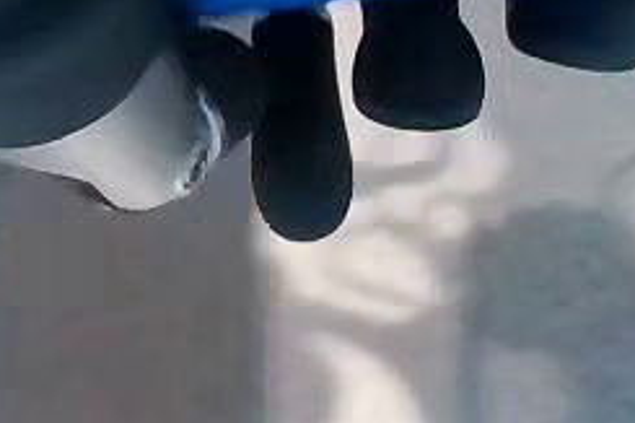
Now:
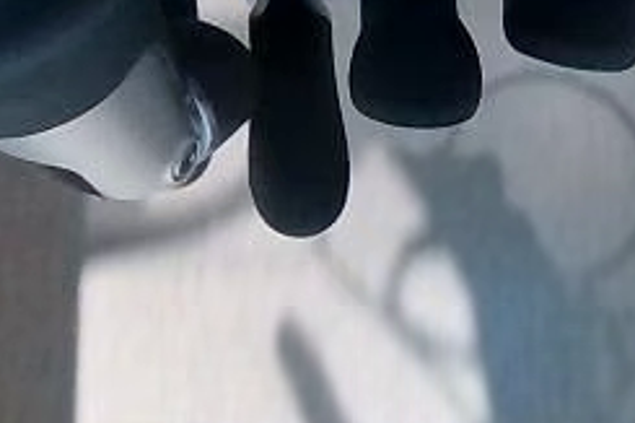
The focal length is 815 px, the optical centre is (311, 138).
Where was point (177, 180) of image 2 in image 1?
on the gripper
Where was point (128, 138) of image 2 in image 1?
on the gripper
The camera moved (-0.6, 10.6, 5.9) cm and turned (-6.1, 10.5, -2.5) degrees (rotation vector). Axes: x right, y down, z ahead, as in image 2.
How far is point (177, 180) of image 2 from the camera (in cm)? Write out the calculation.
Same point in image 1: it moves with the camera, so can't triangulate
Estimated depth ≈ 12.0 cm
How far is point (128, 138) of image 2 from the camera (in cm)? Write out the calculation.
Same point in image 1: it moves with the camera, so can't triangulate
Estimated depth ≈ 10.3 cm
